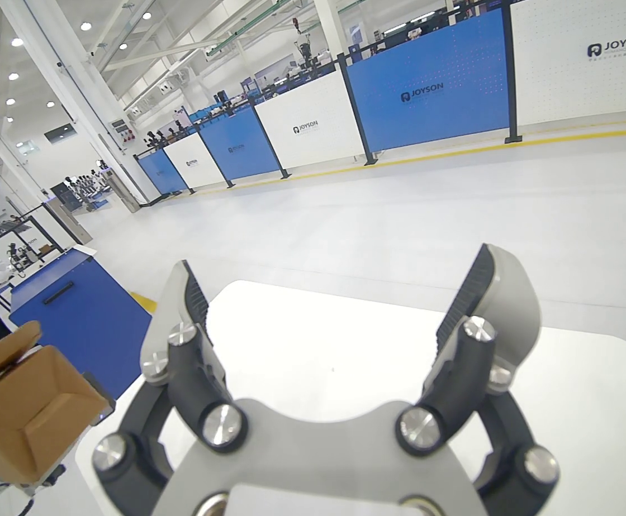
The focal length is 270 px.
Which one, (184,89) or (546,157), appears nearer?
(546,157)

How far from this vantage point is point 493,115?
232.0 centimetres

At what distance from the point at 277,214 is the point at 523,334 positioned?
312.4 centimetres

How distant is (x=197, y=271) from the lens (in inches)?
107.54

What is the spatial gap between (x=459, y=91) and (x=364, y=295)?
2.18 metres

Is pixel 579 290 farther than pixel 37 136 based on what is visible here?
No

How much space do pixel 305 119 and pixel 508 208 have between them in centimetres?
269.3

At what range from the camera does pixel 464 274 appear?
1427 mm

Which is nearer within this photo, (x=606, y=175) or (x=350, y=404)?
(x=350, y=404)

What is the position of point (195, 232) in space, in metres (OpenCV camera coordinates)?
(-1.608, -0.373, 3.724)

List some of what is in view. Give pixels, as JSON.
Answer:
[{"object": "carton", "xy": [23, 404]}]

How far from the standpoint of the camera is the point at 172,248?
3.56 metres

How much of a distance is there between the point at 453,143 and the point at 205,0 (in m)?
5.70

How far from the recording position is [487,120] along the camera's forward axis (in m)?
2.38

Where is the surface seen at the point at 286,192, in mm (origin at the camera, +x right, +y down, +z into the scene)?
(-321, -926, 3659)

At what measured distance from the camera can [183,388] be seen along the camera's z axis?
0.232 ft

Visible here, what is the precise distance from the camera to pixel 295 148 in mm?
3829

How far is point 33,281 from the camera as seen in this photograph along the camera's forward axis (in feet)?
4.33
